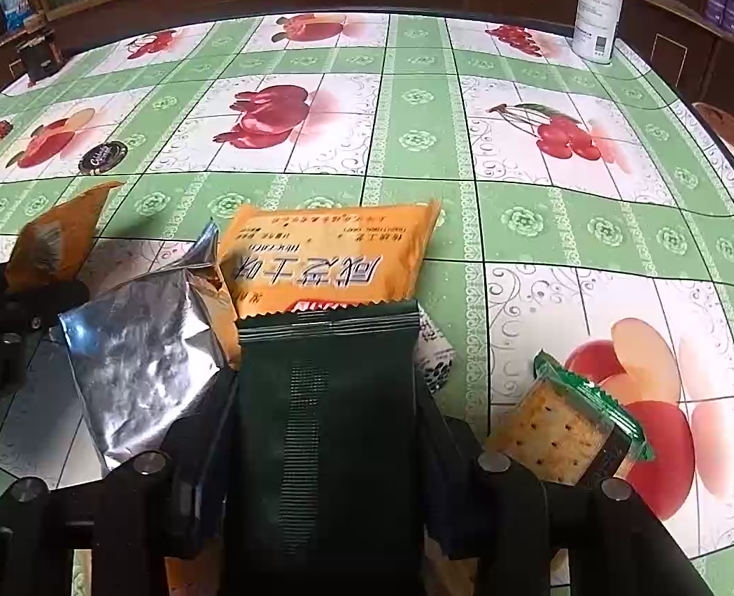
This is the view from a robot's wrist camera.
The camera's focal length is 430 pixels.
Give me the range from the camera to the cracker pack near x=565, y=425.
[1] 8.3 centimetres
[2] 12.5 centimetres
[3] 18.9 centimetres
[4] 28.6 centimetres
2
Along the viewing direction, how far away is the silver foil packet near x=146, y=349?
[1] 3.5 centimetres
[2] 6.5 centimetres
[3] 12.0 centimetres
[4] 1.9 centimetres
3
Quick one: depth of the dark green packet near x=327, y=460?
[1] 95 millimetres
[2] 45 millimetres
1
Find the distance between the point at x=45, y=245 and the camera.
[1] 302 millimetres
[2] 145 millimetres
2
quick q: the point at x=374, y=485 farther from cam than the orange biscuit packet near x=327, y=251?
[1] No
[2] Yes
1
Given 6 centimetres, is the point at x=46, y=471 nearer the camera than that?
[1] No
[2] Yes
1
